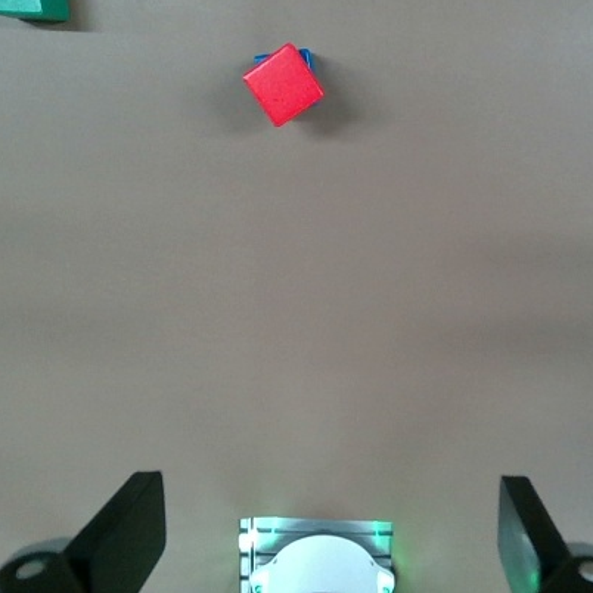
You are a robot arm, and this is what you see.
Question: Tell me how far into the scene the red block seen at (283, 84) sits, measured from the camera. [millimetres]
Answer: 466 millimetres.

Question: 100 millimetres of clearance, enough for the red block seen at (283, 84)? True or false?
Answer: True.

